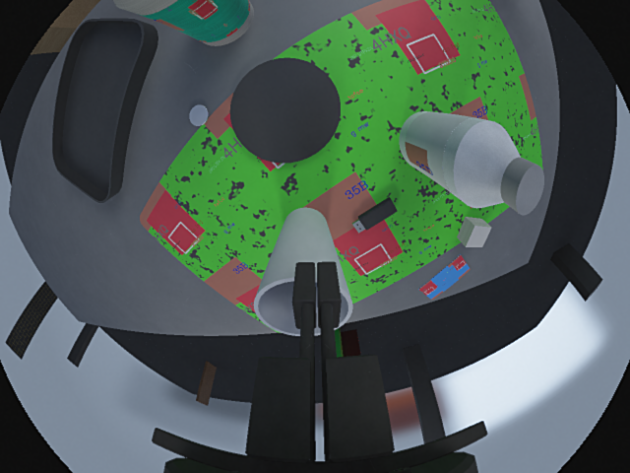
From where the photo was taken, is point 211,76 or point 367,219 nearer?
point 211,76

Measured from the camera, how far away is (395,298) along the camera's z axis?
12.09 inches

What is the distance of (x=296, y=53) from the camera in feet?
0.441

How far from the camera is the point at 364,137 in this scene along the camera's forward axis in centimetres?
18.0

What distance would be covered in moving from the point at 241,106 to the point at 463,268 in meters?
0.369

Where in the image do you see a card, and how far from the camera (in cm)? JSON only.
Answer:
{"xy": [445, 278], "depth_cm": 28.8}

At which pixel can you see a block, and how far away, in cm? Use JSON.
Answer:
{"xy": [473, 232], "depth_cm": 21.3}

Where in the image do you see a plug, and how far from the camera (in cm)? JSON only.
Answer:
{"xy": [375, 215], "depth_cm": 21.7}

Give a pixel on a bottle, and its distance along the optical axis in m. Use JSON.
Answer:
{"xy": [472, 160], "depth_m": 0.092}

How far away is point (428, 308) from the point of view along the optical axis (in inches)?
61.85

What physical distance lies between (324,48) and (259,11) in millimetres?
75

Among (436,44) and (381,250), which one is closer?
(436,44)

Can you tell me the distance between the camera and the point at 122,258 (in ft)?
0.845

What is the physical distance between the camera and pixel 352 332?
1.641 m

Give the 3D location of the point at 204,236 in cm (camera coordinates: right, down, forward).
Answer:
(-13.8, 0.1, 23.7)

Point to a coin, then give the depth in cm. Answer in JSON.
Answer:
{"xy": [199, 115], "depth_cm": 15.8}

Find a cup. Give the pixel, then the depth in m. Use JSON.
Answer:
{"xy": [291, 249], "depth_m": 0.147}

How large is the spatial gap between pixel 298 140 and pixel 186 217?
0.160 metres

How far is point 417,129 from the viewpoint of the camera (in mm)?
144

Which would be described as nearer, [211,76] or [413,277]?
[211,76]

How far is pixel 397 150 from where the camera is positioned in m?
0.186

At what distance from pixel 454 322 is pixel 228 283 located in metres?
2.358

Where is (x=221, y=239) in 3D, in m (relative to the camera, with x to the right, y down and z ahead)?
(-0.113, 0.004, 0.240)
